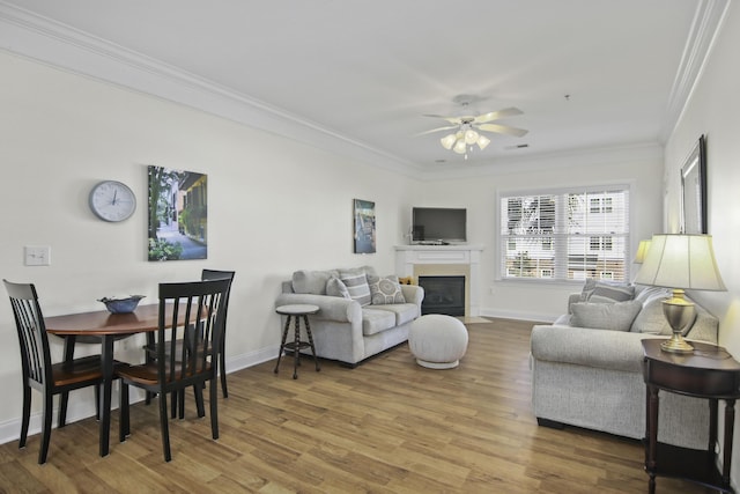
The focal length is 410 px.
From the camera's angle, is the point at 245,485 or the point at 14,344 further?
the point at 14,344

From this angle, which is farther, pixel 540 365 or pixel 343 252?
pixel 343 252

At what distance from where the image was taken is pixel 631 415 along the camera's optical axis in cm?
257

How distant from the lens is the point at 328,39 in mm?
2922

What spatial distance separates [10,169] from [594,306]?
394 centimetres

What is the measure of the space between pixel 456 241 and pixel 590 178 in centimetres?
225

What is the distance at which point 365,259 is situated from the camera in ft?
20.1

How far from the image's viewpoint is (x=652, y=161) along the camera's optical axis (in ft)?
19.1

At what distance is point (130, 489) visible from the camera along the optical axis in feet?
6.94

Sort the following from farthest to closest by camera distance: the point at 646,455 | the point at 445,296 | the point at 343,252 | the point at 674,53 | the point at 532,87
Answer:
the point at 445,296 → the point at 343,252 → the point at 532,87 → the point at 674,53 → the point at 646,455

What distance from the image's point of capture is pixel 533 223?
677 cm

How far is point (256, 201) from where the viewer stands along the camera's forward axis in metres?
4.30

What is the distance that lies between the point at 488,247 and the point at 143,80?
558 cm

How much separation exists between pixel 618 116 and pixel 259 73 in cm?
387

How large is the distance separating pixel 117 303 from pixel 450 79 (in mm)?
3120

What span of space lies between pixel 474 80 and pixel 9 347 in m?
3.97

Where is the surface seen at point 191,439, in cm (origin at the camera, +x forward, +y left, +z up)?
(266, 115, -124)

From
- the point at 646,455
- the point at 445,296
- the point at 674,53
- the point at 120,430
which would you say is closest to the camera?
the point at 646,455

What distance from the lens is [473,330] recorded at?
5.96 m

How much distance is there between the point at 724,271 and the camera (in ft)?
7.59

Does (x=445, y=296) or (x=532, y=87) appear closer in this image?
(x=532, y=87)

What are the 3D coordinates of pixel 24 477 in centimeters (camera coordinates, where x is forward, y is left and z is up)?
(221, 185, -124)

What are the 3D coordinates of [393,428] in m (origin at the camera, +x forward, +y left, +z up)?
(2.83, -0.16, -1.25)
